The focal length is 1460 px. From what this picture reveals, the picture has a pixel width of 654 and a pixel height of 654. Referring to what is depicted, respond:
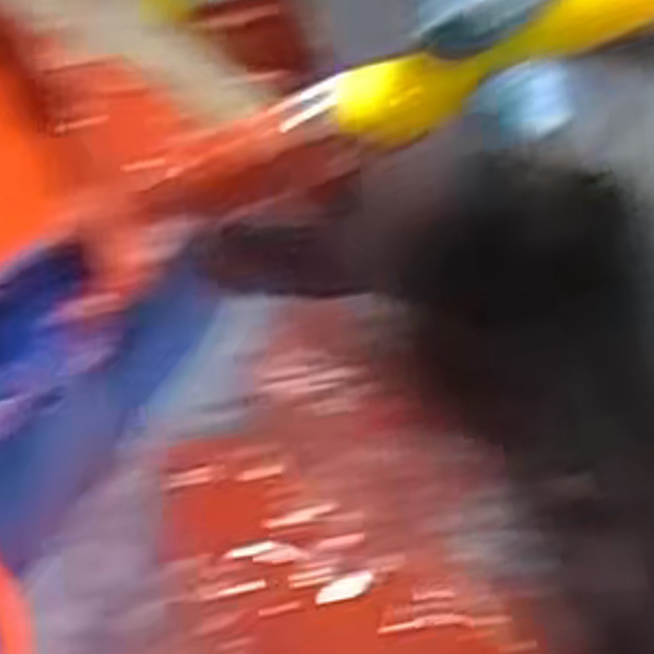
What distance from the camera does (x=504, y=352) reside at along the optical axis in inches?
35.20

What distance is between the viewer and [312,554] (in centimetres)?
82.5

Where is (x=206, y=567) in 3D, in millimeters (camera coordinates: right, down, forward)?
(-67, 133, 822)

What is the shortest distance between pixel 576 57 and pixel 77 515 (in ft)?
1.876

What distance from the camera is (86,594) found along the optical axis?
0.819 metres

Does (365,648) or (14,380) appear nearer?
(14,380)

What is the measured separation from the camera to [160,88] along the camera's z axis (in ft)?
2.290

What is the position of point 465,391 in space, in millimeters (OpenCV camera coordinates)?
(83, 38, 881)

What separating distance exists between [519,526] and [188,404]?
20.4 cm

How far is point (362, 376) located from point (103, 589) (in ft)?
0.635

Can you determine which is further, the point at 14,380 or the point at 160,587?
the point at 160,587

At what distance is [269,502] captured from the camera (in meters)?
0.842

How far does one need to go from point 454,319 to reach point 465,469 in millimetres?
98

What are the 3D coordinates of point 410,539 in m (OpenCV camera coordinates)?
(0.047, 0.118, 0.823)

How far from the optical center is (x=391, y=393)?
87.3 centimetres

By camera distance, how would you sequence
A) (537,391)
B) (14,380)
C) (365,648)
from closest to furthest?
(14,380) → (365,648) → (537,391)

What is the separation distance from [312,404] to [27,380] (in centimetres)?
26.2

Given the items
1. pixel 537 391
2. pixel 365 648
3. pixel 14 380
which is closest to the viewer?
pixel 14 380

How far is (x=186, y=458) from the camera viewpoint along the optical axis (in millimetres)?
852

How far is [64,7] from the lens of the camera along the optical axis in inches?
27.71

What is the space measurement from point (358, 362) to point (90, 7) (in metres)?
0.279

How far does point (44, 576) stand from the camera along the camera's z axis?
32.25 inches
